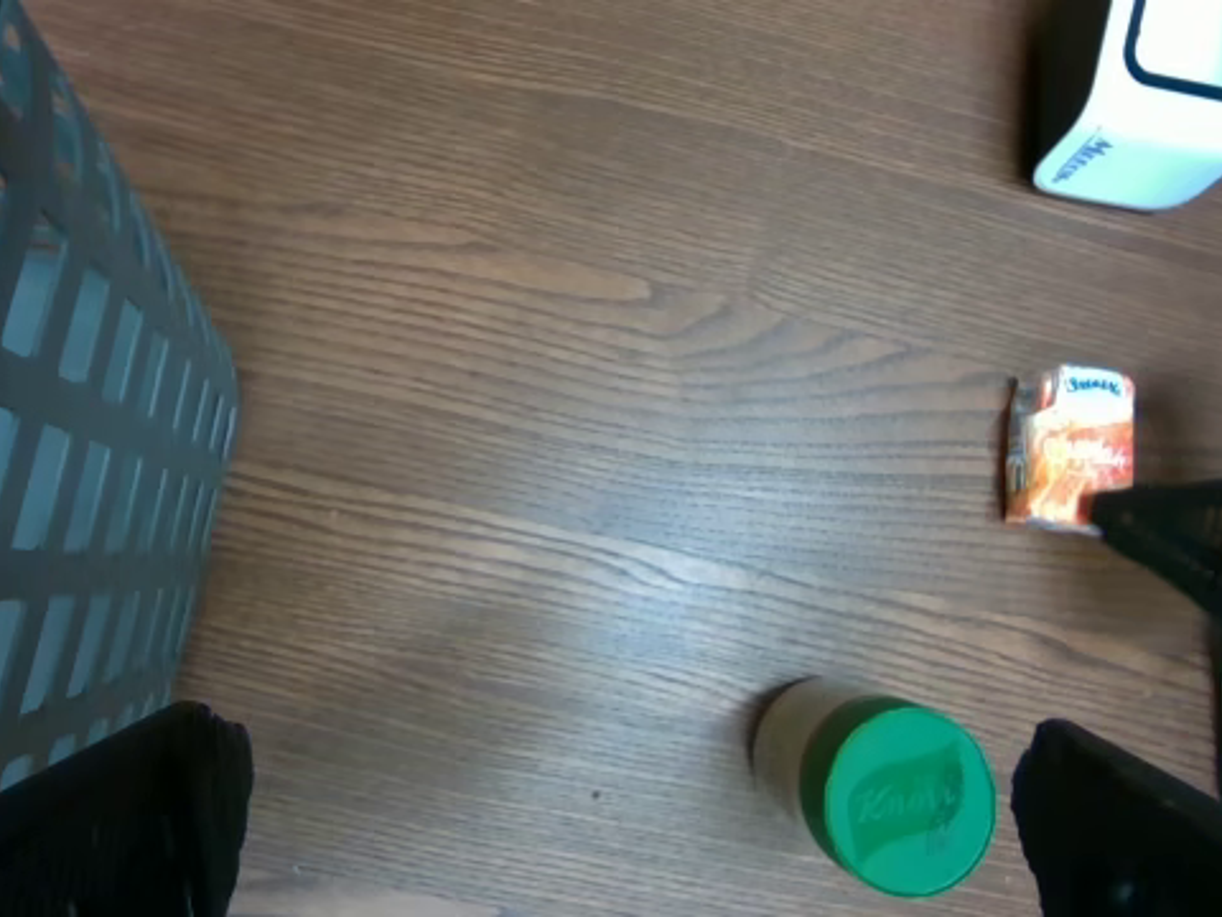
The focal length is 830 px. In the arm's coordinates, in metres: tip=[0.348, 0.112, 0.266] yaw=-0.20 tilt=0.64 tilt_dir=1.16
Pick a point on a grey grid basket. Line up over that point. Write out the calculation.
Grey grid basket: at (21, 396)
Going straight down, the gripper lands at: (525, 639)
Gap right in the image ≈ -0.103 m
Gap up in the image ≈ 0.054 m
Image right, in the arm's axes = (cos(yaw), sin(yaw)) = (cos(-0.20), sin(-0.20)) = (0.980, -0.199)
Image up, in the arm's axes = (-sin(yaw), cos(yaw)) = (0.199, 0.980)
Move = gap right · image right + gap up · image up = -0.103 · (0.980, -0.199) + 0.054 · (0.199, 0.980) = (-0.090, 0.073) m
Target = tip + move = (0.348, 0.112) + (-0.090, 0.073) = (0.258, 0.185) m
Distance to move = √((-0.090)² + 0.073²) = 0.116 m
Lined up already (within 0.02 m)? 0.116 ≥ 0.02, so no
